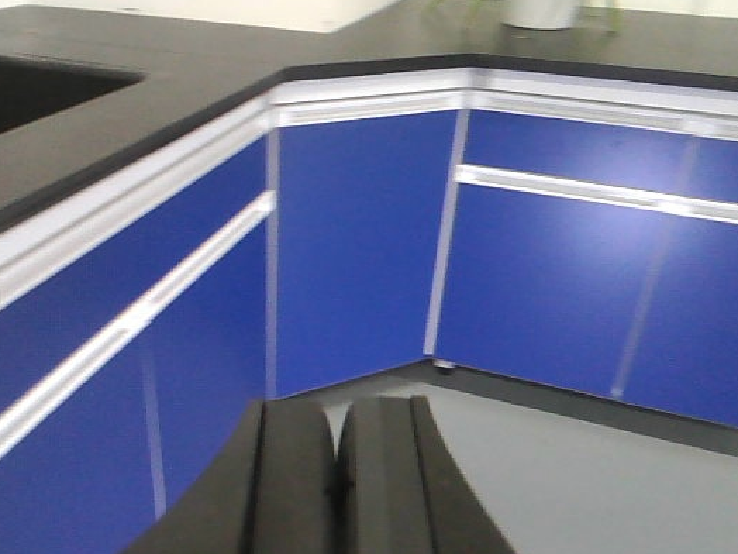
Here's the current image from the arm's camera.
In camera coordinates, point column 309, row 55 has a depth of 1.15 meters.
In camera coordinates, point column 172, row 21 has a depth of 1.33 meters.
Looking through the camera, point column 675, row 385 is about 1.44 meters away.
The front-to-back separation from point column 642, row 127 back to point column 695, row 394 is 0.20 meters.
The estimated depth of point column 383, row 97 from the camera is 1.20 meters.
